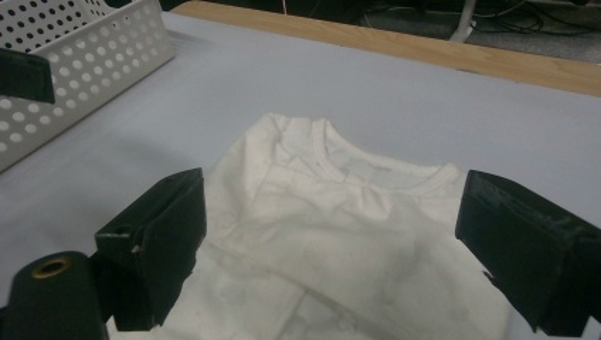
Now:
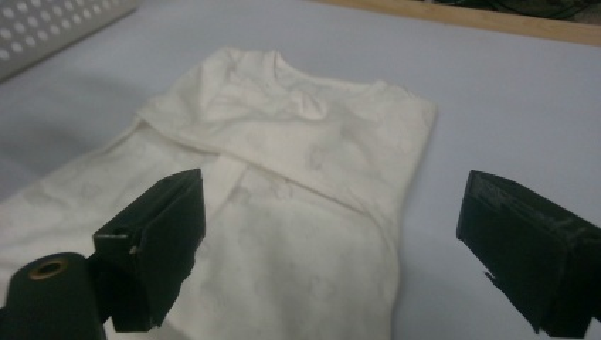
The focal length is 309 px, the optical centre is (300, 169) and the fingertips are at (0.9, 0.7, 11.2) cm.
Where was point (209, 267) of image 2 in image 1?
out of view
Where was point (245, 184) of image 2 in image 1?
[303, 313]
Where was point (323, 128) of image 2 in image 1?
[388, 232]
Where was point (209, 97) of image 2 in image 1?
[254, 179]
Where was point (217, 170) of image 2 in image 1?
[271, 292]
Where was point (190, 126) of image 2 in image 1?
[238, 230]
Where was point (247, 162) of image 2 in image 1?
[305, 287]
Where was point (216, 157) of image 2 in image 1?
[268, 274]
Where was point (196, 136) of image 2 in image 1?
[245, 247]
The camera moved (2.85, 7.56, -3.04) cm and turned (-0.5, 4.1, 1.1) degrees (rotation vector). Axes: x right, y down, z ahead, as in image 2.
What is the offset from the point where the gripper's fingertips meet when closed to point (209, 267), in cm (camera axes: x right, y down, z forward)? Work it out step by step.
Match in image 1: out of view, so can't triangulate
Estimated depth: about 18.2 cm
Right of the camera = (x - centre x) * depth / focal length = (209 - 300) * 18.2 / 309 = -5.4 cm
Down from the camera = (y - centre y) * depth / focal length = (267 - 169) * 18.2 / 309 = 5.8 cm
From the fingertips = (right, down, depth) - fingertips = (-5.4, 5.8, 18.2) - (0.9, 0.7, 11.2) = (-6.3, 5.1, 7.0) cm
Would closing now pinch that exact spot? no
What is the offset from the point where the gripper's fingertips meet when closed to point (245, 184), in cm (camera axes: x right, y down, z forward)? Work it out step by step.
Match in image 1: (303, 313)
Lens distortion: small
Without the rotation = (303, 313) rotated by (0.5, -4.1, -1.1) degrees = (284, 310)
Parallax in y = 310 - 184 = 126 px
Pixels from centre = 310 - 169 = 141 px
Depth = (focal length * move down - pixels from centre * move ahead) / parallax = (309 * 7.56 - 141 * (-3.04)) / 126 = (2336.04 - (-428.64)) / 126 = 2764.68 / 126 = 21.9 cm
Right of the camera = (x - centre x) * depth / focal length = (245 - 300) * 21.9 / 309 = -3.9 cm
Down from the camera = (y - centre y) * depth / focal length = (184 - 169) * 21.9 / 309 = 1.1 cm
From the fingertips = (right, down, depth) - fingertips = (-3.9, 1.1, 21.9) - (0.9, 0.7, 11.2) = (-4.8, 0.4, 10.7) cm
Would closing now pinch that exact spot? no
